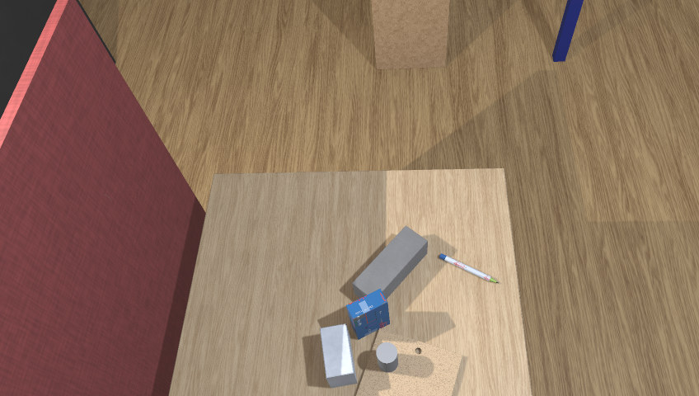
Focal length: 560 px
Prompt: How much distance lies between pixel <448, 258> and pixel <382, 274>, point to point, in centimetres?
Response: Approx. 15.0 centimetres.

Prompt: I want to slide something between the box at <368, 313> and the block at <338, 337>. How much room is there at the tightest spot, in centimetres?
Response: Approx. 1.2 centimetres.

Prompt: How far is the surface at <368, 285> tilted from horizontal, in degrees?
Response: Approx. 0°.

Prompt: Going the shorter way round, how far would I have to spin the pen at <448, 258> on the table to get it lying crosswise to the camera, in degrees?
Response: Approx. 31°.

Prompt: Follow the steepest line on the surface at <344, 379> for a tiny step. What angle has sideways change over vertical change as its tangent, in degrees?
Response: Approx. 0°.

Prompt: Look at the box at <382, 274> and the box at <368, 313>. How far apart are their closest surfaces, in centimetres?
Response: Approx. 0.6 centimetres.

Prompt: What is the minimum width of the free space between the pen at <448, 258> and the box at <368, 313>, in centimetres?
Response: Approx. 16.3 centimetres.

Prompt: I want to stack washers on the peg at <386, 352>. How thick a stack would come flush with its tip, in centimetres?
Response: Approx. 6.1 centimetres.

